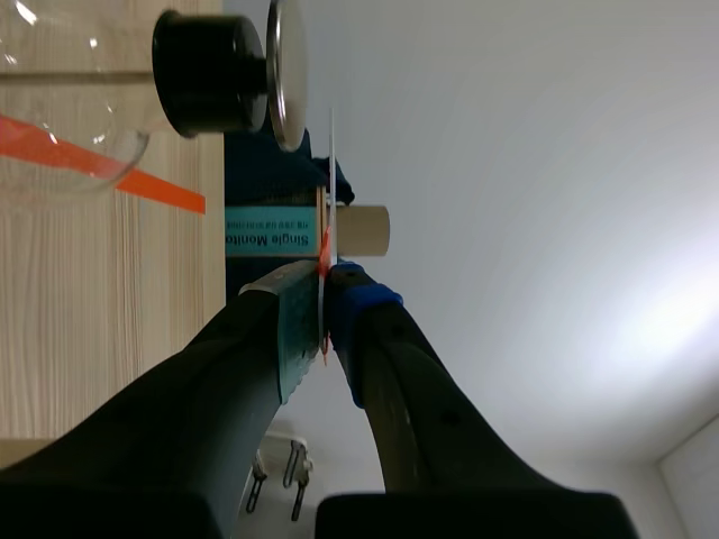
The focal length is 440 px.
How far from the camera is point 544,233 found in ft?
3.942

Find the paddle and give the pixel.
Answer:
(330, 191)

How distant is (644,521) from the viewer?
6.941ft

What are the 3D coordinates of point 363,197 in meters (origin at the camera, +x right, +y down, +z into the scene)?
(-0.008, -0.181, 1.137)

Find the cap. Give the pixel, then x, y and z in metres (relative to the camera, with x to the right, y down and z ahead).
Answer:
(287, 73), at (-0.024, -0.058, 0.131)

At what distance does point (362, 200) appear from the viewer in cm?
114.3

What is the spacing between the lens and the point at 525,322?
1.480 metres

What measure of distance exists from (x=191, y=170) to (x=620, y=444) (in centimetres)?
238.3

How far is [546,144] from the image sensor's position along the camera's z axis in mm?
1022

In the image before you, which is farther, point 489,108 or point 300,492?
point 300,492

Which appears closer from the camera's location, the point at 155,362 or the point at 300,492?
the point at 155,362

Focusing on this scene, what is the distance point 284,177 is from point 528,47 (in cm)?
63.1

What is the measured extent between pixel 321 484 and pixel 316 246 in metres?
2.163

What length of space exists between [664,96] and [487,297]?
0.703 meters

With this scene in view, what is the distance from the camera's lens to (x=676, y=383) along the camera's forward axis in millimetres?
1696

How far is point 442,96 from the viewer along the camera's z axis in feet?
3.136

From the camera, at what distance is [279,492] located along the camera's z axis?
2391 mm

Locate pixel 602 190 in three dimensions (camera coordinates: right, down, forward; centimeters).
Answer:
(59.5, -19.3, 109.9)

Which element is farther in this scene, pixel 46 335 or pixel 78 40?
pixel 46 335
